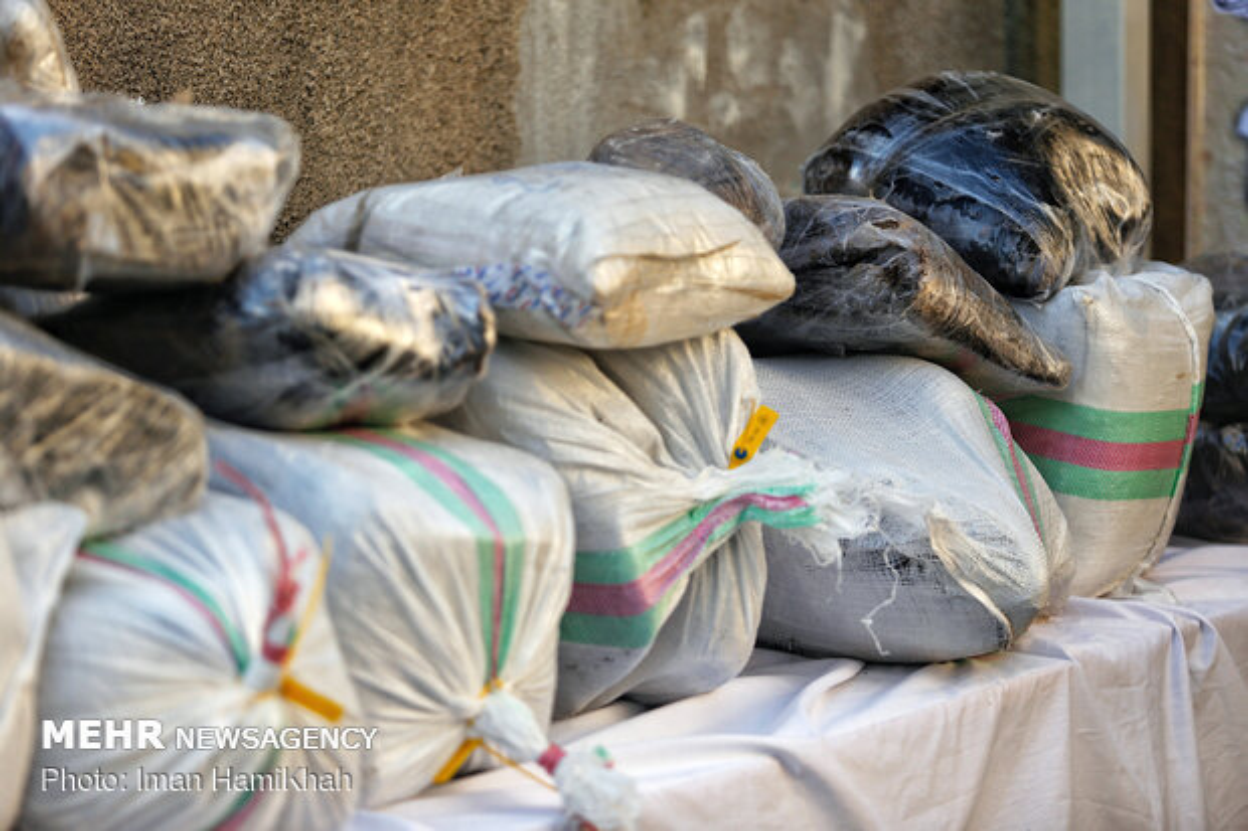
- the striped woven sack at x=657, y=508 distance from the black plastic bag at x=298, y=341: 40 cm
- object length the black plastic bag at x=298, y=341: 39 cm
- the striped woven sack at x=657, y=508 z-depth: 210 cm
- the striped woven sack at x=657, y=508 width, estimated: 33 cm
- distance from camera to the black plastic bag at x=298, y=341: 188 cm
